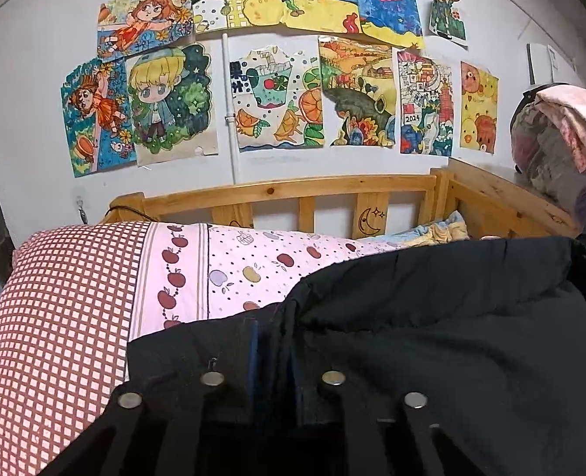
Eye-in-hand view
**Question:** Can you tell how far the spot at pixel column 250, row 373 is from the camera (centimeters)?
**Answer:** Approximately 7.4 cm

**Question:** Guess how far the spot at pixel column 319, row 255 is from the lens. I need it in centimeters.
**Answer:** Approximately 34.2 cm

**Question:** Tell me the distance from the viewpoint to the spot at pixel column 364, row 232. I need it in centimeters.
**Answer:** Approximately 88.8 cm

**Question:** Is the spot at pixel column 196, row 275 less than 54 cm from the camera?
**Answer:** Yes

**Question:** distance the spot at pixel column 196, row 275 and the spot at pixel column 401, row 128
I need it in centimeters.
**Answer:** Approximately 84.2 cm

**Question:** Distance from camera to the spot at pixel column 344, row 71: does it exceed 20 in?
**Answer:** Yes

